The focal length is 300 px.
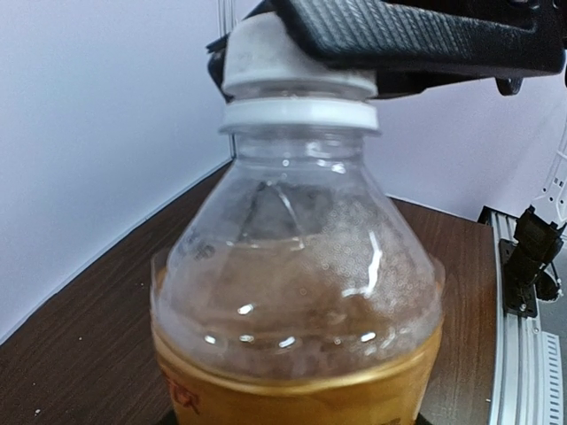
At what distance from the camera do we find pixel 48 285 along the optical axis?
1.404 feet

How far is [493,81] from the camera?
0.476 m

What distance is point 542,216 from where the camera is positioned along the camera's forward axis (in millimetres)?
346

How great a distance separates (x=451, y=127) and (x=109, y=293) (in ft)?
2.476

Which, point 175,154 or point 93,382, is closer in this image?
point 93,382

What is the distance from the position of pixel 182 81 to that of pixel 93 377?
62.7 centimetres

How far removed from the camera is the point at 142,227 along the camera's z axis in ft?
1.917

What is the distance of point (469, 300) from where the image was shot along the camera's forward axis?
42.4cm

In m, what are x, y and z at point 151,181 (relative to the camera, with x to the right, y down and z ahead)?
(-0.316, -0.093, 0.623)

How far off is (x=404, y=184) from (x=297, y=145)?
70.0 cm

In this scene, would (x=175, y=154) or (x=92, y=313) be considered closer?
(x=92, y=313)

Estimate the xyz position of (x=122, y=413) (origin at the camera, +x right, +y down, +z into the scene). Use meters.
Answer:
(-0.213, 0.242, 0.283)

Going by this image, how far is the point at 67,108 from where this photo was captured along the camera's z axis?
1.293ft

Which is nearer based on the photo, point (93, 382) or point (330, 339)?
point (330, 339)

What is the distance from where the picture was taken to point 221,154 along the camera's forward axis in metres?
0.826

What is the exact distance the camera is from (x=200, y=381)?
4.6 centimetres

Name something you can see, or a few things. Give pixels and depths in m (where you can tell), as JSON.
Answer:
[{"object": "screwed-on cap", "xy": [267, 57]}, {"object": "amber bottle", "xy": [297, 293], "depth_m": 0.050}]

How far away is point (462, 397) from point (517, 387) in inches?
3.71
